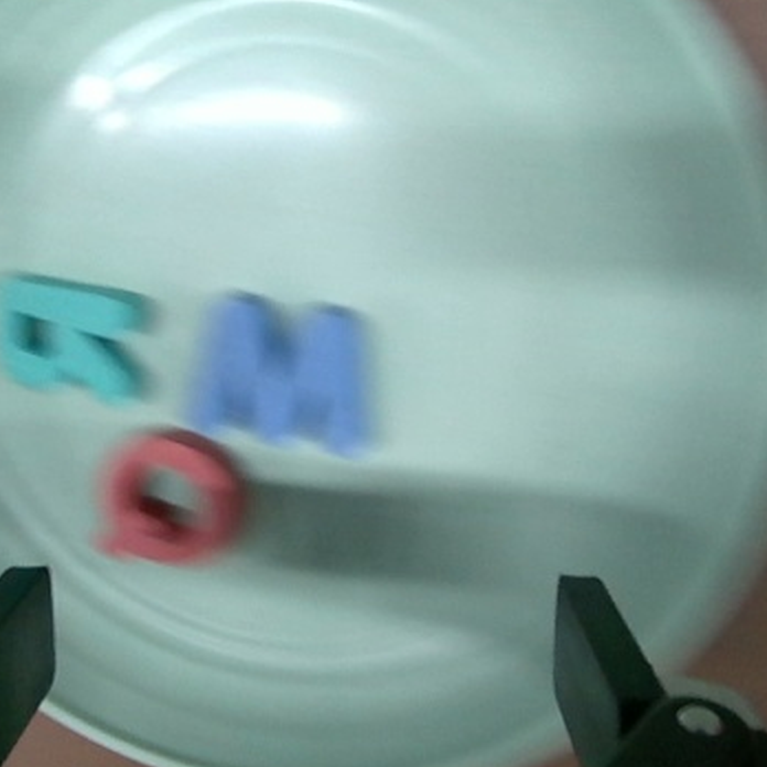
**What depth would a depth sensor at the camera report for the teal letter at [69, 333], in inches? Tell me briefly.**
I'd estimate 7.5 in.

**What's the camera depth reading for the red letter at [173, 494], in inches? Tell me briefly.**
Roughly 7.8 in.

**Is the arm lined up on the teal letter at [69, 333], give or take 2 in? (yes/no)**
No.

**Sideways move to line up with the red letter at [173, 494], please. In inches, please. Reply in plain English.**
Roughly 1.3 in to the left for the red letter at [173, 494].

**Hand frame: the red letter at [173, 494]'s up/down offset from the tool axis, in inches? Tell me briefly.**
Shift 0.5 in up to line up.

